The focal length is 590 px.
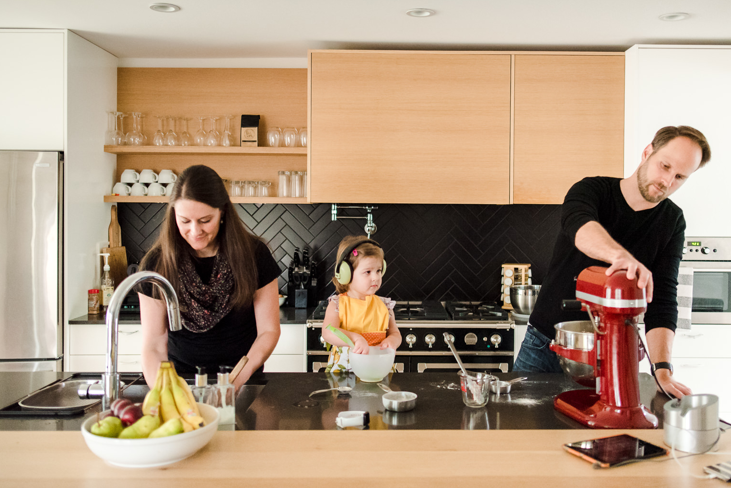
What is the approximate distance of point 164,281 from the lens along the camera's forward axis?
1.30m

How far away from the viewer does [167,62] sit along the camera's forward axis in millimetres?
3837

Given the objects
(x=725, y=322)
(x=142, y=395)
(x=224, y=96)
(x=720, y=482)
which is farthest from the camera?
(x=224, y=96)

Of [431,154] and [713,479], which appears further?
[431,154]

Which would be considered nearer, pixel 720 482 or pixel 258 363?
pixel 720 482

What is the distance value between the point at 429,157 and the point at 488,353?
1164 millimetres

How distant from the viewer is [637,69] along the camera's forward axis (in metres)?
3.23

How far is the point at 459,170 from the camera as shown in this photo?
3438mm

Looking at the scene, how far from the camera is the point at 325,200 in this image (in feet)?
11.4

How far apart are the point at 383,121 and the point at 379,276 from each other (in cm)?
127

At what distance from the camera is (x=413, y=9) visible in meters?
2.82

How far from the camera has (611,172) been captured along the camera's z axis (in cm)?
337

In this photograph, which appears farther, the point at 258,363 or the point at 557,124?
the point at 557,124

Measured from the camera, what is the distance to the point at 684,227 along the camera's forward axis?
6.72 feet

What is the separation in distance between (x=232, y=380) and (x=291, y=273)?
7.60 feet

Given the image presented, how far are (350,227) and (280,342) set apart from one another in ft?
3.09

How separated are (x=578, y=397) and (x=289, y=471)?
82 cm

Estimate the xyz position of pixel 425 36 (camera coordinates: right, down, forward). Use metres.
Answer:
(0.34, -1.15, 3.24)

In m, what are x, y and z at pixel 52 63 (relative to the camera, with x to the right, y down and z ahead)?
(-1.67, -0.97, 3.26)

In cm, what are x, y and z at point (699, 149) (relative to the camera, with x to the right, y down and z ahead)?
(102, -29, 176)

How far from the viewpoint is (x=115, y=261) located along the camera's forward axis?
375 centimetres

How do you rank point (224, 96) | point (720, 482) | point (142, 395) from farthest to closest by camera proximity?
1. point (224, 96)
2. point (142, 395)
3. point (720, 482)

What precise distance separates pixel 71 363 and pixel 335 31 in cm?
231
